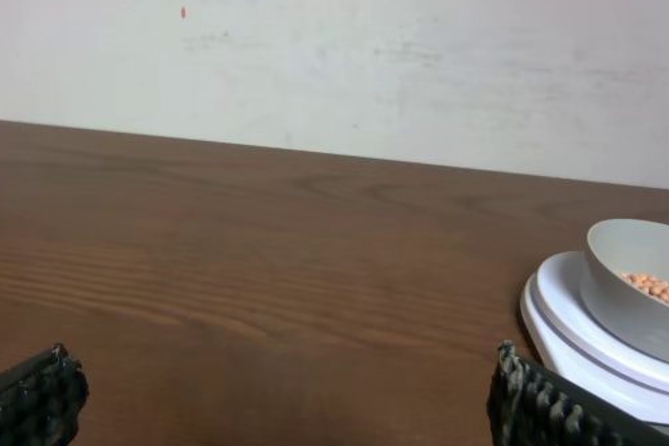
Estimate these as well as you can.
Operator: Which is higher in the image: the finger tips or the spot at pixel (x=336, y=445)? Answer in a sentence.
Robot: The finger tips are higher in the image.
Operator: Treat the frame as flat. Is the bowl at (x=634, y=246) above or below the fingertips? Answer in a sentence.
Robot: The bowl at (x=634, y=246) appears above the fingertips in the frame.
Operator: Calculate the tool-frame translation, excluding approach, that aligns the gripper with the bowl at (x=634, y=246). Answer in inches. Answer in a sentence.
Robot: Go 10.4 inches to the right and 3.5 inches down.
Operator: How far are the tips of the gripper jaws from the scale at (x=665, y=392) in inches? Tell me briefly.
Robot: Approximately 11.8 inches.
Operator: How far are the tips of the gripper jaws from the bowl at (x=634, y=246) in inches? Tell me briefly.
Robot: Approximately 14.0 inches.
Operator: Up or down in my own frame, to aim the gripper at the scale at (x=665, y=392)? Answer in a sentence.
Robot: Move down.
